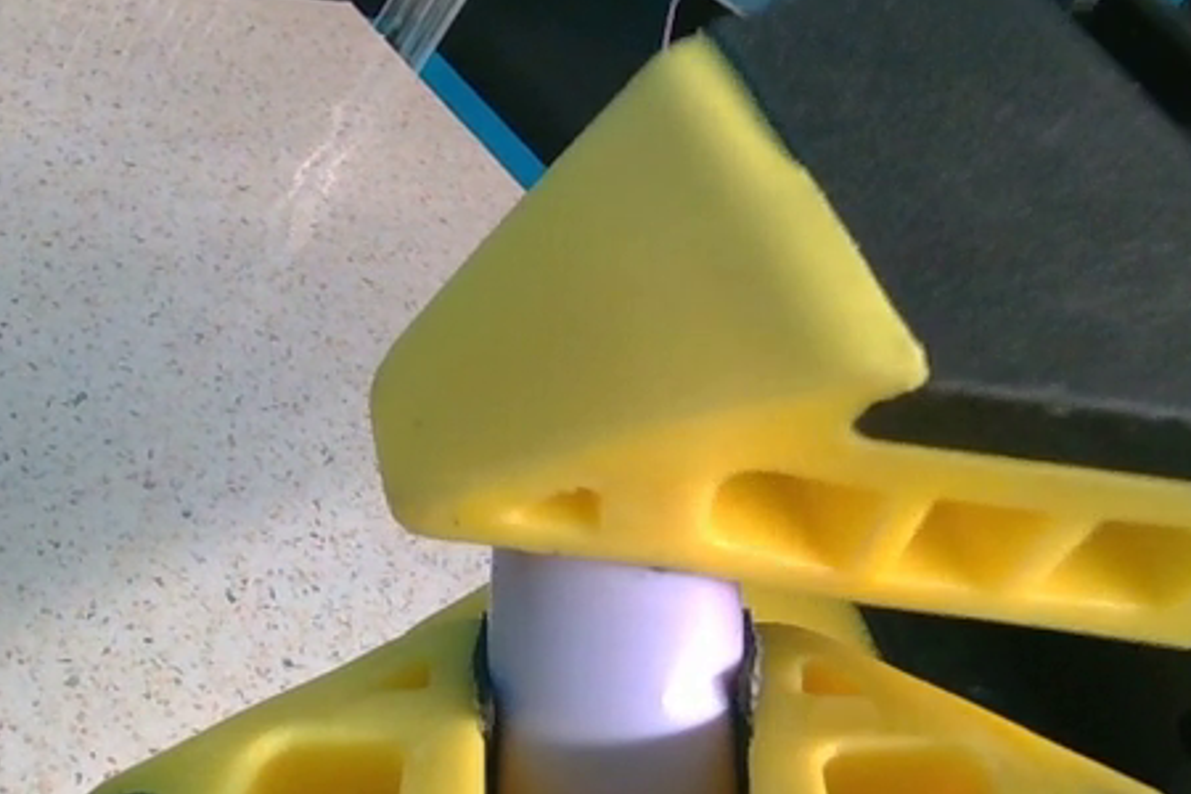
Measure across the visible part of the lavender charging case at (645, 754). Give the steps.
Real size ≈ 1.7 cm
Edges: (502, 745), (734, 761)
Apparent size = √((734 - 502)² + (761 - 745)²) = 233 px
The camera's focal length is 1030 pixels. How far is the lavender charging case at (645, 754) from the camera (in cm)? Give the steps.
Depth = focal length · real size / apparent size = 1030 · 1.7 / 233 = 7.5 cm
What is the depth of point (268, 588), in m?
0.380
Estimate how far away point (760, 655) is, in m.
0.082
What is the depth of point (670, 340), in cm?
6.4
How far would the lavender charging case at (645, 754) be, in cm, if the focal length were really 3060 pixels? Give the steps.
Depth = focal length · real size / apparent size = 3060 · 1.7 / 233 = 22.3 cm
